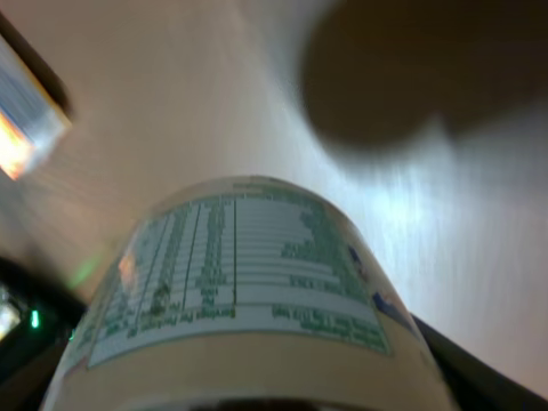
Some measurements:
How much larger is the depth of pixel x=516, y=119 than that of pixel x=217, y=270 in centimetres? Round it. 3 centimeters.
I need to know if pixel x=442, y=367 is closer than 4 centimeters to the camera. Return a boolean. False
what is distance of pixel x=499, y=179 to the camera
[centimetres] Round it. 11 centimeters.
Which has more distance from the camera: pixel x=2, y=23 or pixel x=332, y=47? Pixel x=2, y=23.
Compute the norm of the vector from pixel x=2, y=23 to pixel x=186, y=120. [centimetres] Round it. 11 centimeters.
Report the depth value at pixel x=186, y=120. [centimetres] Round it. 15 centimeters.
